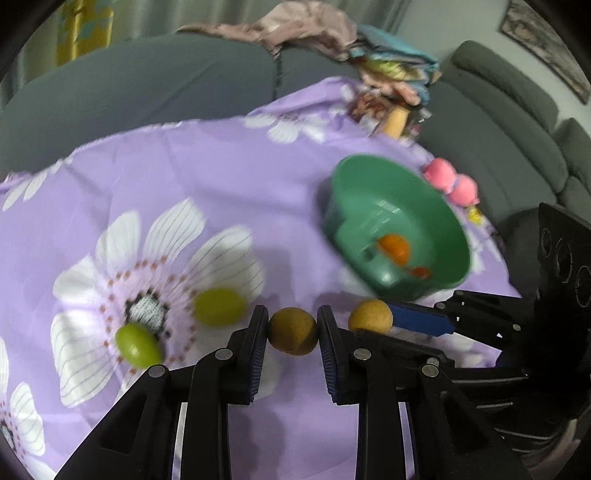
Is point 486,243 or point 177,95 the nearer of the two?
point 177,95

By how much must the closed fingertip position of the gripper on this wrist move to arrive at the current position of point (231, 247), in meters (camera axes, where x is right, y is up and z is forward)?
(-0.059, 0.040, 0.077)

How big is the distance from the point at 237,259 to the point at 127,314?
0.12m

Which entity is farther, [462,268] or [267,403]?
[462,268]

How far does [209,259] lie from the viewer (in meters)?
0.20

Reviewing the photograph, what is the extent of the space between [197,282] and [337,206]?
0.493ft

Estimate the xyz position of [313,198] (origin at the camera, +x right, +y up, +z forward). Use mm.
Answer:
(26, 73, 298)

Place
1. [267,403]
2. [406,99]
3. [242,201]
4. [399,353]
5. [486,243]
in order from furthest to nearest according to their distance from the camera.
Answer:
1. [406,99]
2. [486,243]
3. [242,201]
4. [267,403]
5. [399,353]

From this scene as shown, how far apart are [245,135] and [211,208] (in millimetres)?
221

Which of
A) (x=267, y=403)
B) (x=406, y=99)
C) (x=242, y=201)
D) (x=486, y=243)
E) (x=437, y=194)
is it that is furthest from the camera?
(x=406, y=99)

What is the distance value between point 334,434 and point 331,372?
124mm

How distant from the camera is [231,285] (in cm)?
20.4

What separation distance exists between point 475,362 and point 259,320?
0.990 feet

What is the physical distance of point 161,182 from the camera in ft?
0.82

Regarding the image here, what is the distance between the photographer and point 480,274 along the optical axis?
0.36m

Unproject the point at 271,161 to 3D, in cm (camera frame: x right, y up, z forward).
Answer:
(-3.7, 14.7, 34.2)

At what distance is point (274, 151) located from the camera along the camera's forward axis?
0.36 metres

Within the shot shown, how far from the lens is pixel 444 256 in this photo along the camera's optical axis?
27.5 centimetres

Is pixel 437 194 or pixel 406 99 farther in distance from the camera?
pixel 406 99

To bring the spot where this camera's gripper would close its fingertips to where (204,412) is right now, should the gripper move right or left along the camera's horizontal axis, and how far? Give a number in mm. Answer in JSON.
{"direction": "left", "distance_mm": 26}

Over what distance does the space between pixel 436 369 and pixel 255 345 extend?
76 millimetres

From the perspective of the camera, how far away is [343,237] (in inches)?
7.61

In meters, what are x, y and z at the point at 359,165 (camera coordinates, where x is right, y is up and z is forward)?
(0.087, 0.118, 0.282)

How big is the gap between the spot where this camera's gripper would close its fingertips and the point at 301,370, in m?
0.09

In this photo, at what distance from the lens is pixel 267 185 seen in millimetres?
302

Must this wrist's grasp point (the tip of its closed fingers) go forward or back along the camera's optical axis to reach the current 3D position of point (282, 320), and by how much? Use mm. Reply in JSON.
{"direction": "back", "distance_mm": 21}

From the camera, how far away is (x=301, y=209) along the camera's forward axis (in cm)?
28.4
